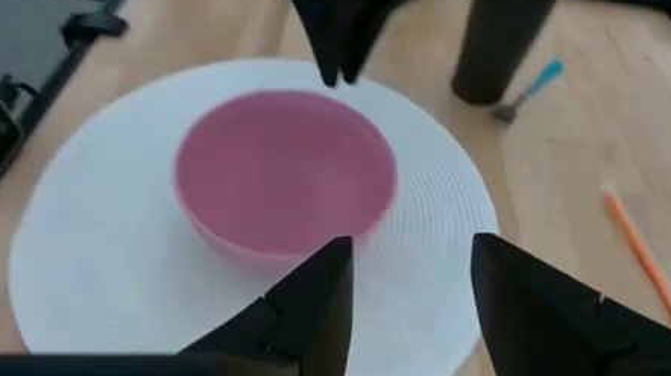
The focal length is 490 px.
Question: how far is the hand from the bowl seen at (286,175) at the finger tips
Answer: Something like 28.7 cm.

Question: How far must the end effector travel sideways and vertically to aim directly at the cup seen at (506,34)?
Answer: Move 12.0 cm to the right and 1.4 cm up.

Question: Robot, how far are your fingertips from the orange utensil seen at (647,278)?
Answer: It's 37.3 cm.

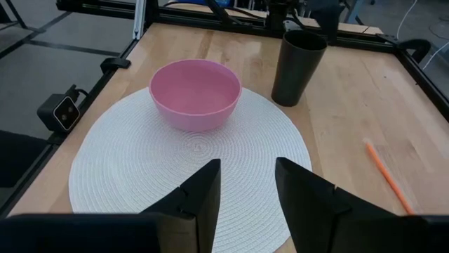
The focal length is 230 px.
Question: how far is the hand from the stick seen at (386,175) at the finger tips
Answer: Something like 36.3 cm.

Question: Robot, how far are your fingertips from the bowl seen at (196,91)?
Answer: It's 34.2 cm.

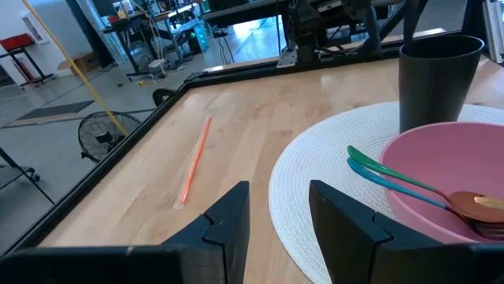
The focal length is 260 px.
Question: how far is the hand from the orange straw seen at (195,161) at the finger tips
Answer: Something like 36.3 cm.

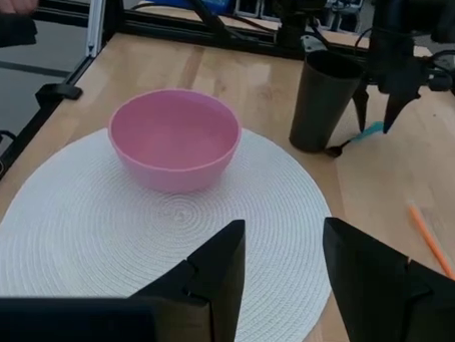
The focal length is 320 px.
Question: how far is the hand from the cup seen at (324,103) at the finger tips
Answer: Something like 34.2 cm.

